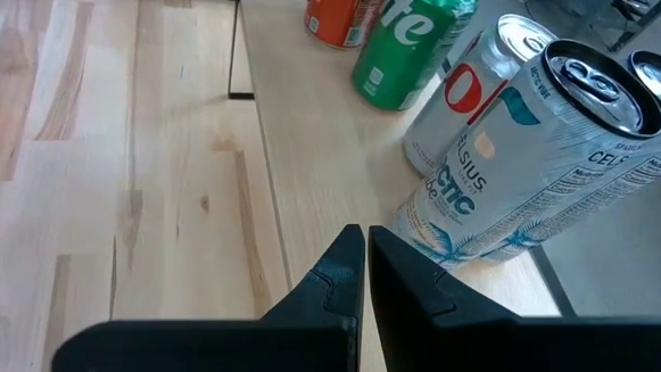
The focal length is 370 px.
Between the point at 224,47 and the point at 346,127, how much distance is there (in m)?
0.312

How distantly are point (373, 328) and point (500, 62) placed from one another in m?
0.176

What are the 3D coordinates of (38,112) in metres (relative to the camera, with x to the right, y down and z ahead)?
(-0.312, -0.079, 0.395)

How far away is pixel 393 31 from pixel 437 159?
10.1 centimetres

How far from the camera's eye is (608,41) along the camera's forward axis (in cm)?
290.1

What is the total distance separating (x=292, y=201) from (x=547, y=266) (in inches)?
65.05

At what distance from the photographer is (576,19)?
2.937 m

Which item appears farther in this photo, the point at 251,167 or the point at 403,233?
the point at 251,167

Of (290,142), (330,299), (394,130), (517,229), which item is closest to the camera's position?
(330,299)

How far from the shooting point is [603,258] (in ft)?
5.488

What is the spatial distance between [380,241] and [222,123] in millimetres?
401

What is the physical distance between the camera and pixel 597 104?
13.6 centimetres

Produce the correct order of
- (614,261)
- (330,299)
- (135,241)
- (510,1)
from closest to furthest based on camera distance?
(330,299), (135,241), (614,261), (510,1)

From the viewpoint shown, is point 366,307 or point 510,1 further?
point 510,1

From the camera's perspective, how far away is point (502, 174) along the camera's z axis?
0.535 feet

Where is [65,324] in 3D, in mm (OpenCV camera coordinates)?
(-217, 114, 305)

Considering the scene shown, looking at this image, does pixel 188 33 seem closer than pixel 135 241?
No

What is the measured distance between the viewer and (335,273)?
2.94 inches

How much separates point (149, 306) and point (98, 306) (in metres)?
0.040

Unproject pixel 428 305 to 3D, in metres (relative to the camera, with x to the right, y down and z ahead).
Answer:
(0.017, 0.020, 0.063)

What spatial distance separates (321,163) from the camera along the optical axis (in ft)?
0.925

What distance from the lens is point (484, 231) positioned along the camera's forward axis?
0.191 meters

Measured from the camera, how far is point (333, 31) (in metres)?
0.338
